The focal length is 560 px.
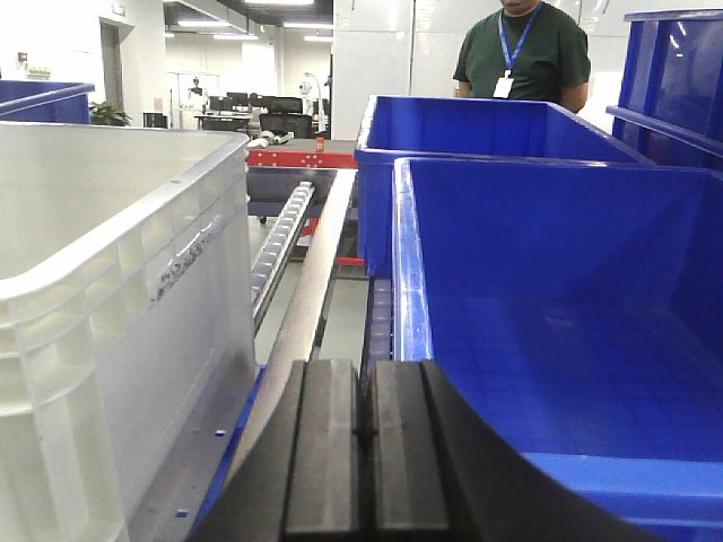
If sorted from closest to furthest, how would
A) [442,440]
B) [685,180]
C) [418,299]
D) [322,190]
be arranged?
[442,440] → [418,299] → [685,180] → [322,190]

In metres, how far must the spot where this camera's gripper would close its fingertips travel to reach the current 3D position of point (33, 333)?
0.14

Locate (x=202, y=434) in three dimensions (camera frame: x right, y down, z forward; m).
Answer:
(-0.112, 0.129, 0.397)

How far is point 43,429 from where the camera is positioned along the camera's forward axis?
22.3 centimetres

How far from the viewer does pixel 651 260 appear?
0.63m

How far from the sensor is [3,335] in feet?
0.65

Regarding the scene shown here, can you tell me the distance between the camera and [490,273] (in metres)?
0.65

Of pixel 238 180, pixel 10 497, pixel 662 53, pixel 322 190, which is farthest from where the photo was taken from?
pixel 322 190

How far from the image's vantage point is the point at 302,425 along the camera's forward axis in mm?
82

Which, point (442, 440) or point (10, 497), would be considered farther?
point (10, 497)

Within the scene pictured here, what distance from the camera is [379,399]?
0.09 metres

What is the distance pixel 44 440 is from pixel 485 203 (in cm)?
48.4

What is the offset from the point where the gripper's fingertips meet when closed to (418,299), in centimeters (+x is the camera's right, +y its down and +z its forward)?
(3.2, -0.3, 19.3)

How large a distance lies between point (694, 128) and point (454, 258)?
30.1 centimetres

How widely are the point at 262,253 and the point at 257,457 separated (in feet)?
2.22

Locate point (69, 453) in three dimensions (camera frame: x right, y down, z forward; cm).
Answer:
(-12.1, 8.4, 23.4)

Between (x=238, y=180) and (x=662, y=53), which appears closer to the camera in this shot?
(x=238, y=180)

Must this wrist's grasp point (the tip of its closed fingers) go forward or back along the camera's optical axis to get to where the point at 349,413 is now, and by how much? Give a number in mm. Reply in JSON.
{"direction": "back", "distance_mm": 36}

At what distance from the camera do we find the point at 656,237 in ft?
2.00

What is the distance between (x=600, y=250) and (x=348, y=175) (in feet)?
1.67

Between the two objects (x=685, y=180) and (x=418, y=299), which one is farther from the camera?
(x=685, y=180)

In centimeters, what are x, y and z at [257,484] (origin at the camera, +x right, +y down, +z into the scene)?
(-1.3, 2.9, 6.9)

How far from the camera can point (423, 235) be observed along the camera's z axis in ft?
2.11

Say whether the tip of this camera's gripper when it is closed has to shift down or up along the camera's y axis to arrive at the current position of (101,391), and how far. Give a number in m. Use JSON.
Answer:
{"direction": "down", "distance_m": 0.030}

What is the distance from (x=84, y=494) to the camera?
0.803 feet

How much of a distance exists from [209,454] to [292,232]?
1.444 ft

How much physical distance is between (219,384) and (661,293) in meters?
0.49
